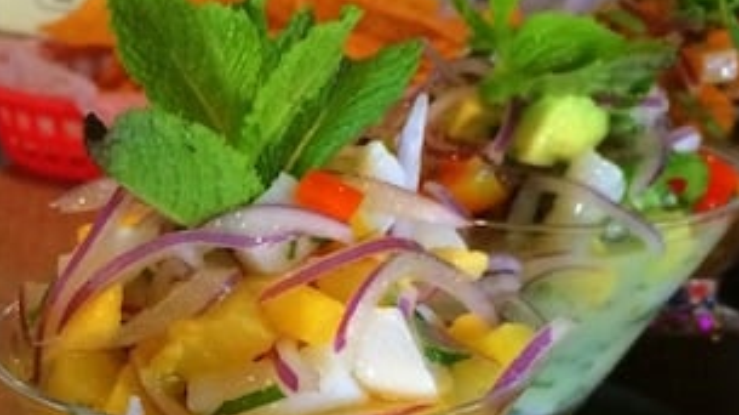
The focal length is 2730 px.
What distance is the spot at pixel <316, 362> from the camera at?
51.3 cm
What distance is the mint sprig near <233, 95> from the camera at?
52.9 cm
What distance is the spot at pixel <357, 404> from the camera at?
51.5 cm
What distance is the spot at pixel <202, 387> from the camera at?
51.7 cm
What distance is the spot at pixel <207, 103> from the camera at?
53.0 cm
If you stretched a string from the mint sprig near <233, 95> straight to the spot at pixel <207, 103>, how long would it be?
0.5 cm
